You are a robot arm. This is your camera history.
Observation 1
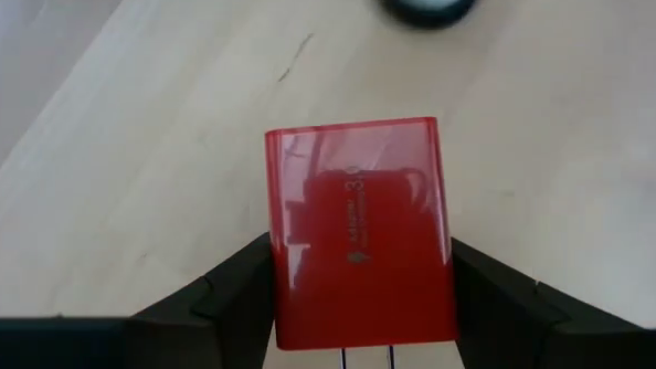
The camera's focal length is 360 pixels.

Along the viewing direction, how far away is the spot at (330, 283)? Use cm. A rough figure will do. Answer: Maybe 9 cm.
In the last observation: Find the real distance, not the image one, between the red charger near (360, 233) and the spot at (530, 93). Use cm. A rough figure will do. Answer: It's about 11 cm.
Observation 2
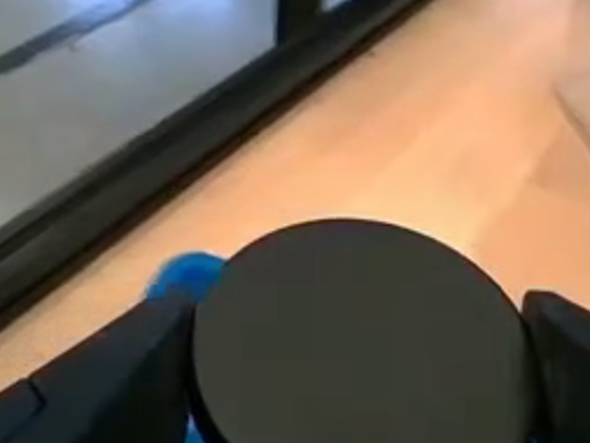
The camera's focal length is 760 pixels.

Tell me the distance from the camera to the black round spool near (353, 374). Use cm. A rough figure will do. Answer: Its depth is about 9 cm.
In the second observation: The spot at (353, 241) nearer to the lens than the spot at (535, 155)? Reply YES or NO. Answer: YES
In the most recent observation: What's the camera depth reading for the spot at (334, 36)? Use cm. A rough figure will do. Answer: The depth is 35 cm.
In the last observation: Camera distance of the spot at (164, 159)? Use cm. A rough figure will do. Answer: It's about 28 cm away.
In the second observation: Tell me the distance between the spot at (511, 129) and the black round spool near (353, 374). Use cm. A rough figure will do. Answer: 26 cm or so.
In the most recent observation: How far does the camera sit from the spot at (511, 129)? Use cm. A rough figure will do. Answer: I'd estimate 33 cm.
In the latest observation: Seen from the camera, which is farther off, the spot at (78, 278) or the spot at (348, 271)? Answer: The spot at (78, 278).
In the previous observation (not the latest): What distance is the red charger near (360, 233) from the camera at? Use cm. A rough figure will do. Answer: 9 cm, roughly.
